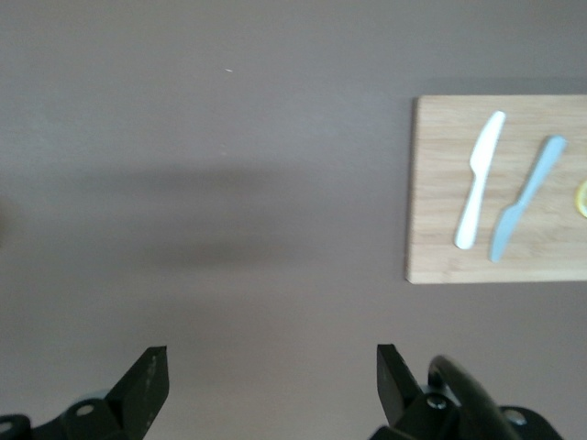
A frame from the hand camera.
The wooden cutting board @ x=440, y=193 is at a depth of 0.442m.
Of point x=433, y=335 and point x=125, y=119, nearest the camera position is point x=125, y=119.
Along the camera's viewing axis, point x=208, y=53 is 0.414m out.
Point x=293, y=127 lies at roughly 0.433m from the camera.
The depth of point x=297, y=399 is 0.503m.
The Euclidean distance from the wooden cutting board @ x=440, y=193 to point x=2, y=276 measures 0.572m.
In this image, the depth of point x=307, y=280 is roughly 0.471m.
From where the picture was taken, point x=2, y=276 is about 0.456m away.
